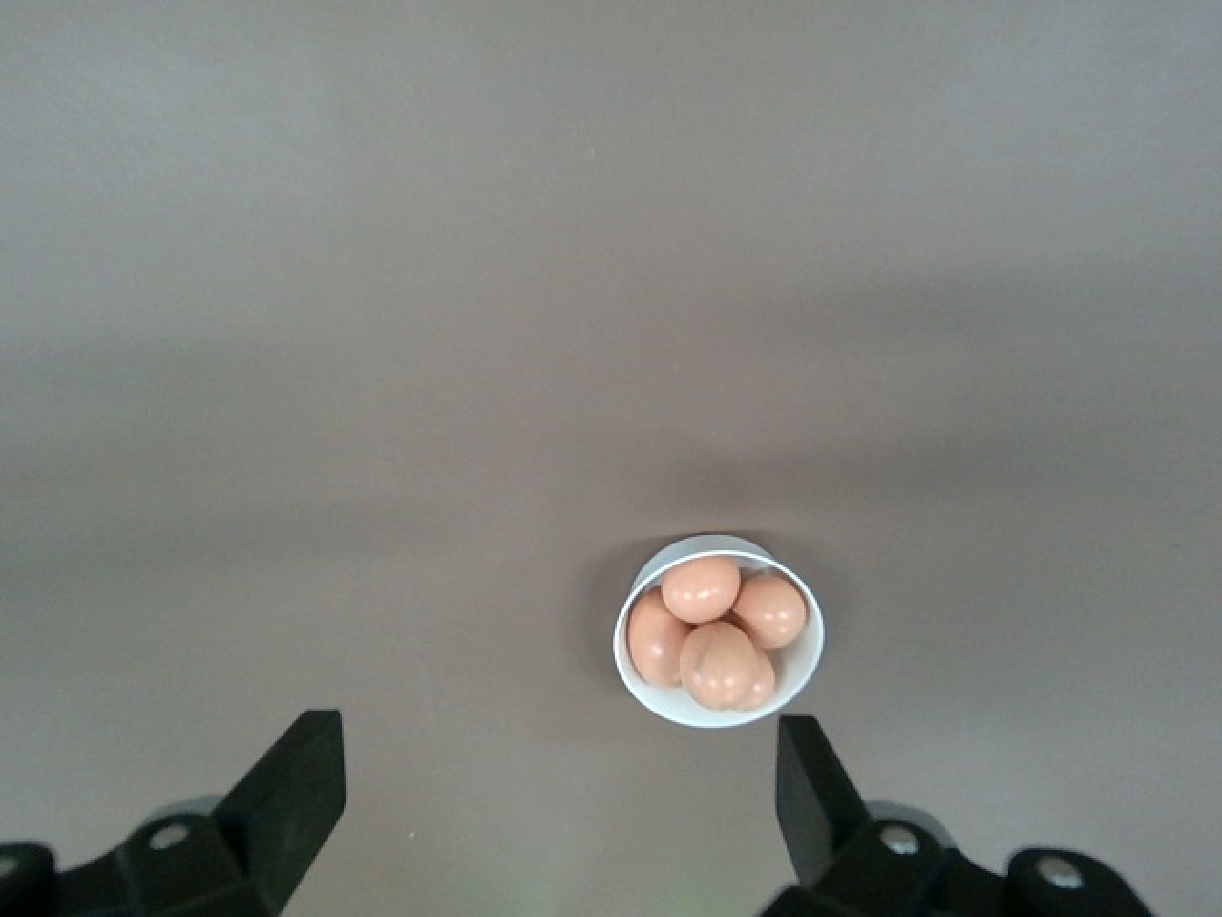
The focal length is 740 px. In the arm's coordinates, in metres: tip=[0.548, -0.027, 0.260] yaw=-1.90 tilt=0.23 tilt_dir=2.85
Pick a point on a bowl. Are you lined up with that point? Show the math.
Bowl: at (795, 660)
Spot straight below the gripper: (586, 411)
Error right in the picture ≈ 0.116 m
Error up in the picture ≈ -0.139 m
Picture right, in the arm's axes = (cos(yaw), sin(yaw)) = (cos(-1.90), sin(-1.90)) = (-0.323, -0.946)
Picture up, in the arm's axes = (-sin(yaw), cos(yaw)) = (0.946, -0.323)
Move = error right · picture right + error up · picture up = 0.116 · (-0.323, -0.946) + (-0.139) · (0.946, -0.323) = (-0.169, -0.065) m
Target = tip + move = (0.548, -0.027) + (-0.169, -0.065) = (0.379, -0.092) m
Length of the move = √((-0.169)² + (-0.065)²) = 0.181 m
Lined up (within 0.02 m)? 0.181 ≥ 0.02, so no
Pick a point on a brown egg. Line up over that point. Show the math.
Brown egg: at (655, 631)
Spot straight below the gripper: (586, 411)
Error right in the picture ≈ 0.036 m
Error up in the picture ≈ -0.118 m
Picture right, in the arm's axes = (cos(yaw), sin(yaw)) = (cos(-1.90), sin(-1.90)) = (-0.323, -0.946)
Picture up, in the arm's axes = (-sin(yaw), cos(yaw)) = (0.946, -0.323)
Move = error right · picture right + error up · picture up = 0.036 · (-0.323, -0.946) + (-0.118) · (0.946, -0.323) = (-0.123, 0.004) m
Target = tip + move = (0.548, -0.027) + (-0.123, 0.004) = (0.425, -0.023) m
Length of the move = √((-0.123)² + 0.004²) = 0.123 m
Lined up already (within 0.02 m)? 0.123 ≥ 0.02, so no
